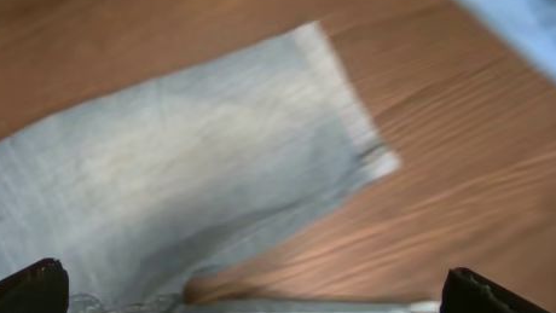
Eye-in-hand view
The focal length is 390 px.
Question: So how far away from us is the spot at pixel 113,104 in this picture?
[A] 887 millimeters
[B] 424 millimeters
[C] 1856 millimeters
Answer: B

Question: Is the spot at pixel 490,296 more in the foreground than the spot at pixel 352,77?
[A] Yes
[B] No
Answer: A

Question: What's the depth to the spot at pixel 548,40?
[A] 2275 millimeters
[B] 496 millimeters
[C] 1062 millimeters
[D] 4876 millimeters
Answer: B

